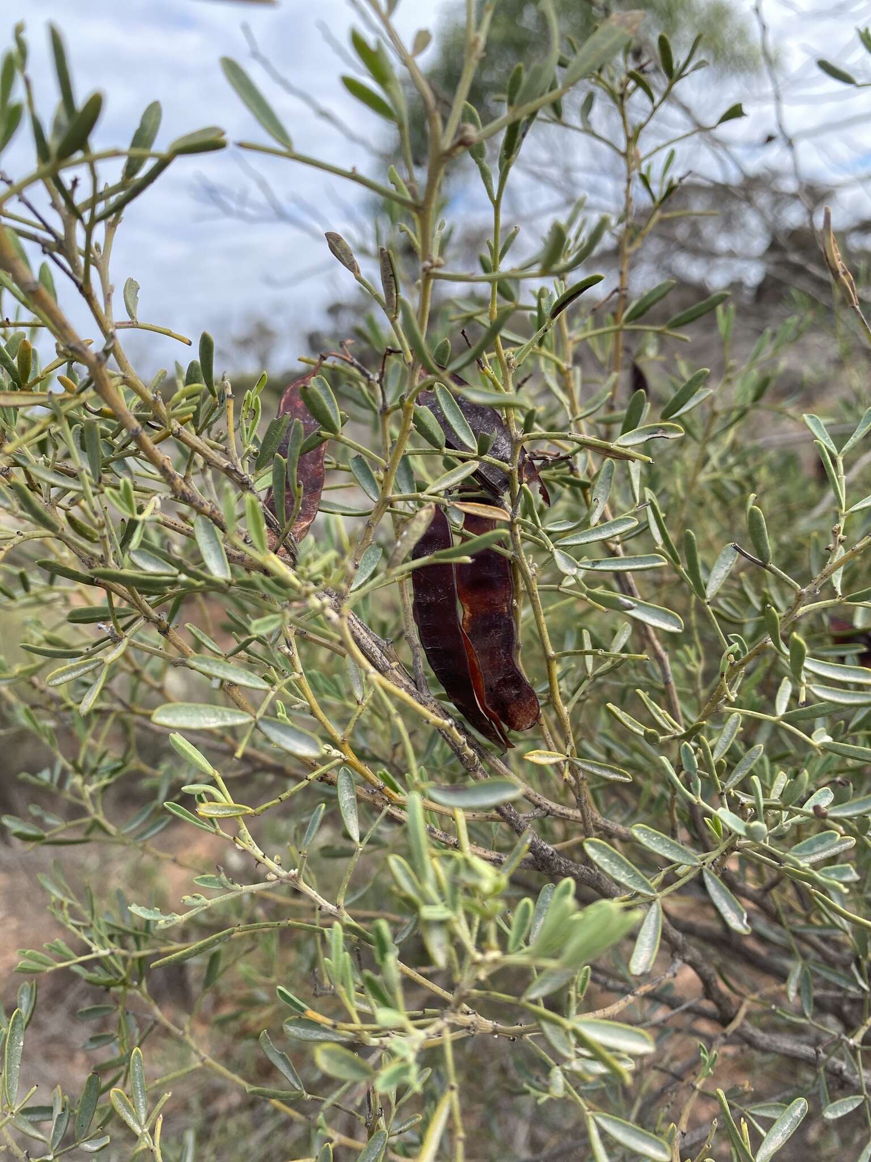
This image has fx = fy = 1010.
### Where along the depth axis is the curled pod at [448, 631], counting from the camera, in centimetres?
28.3 cm

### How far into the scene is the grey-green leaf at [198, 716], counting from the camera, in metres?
0.211 m

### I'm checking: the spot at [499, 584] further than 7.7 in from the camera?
Yep

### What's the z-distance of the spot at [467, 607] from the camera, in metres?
0.291 m

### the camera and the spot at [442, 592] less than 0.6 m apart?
Yep

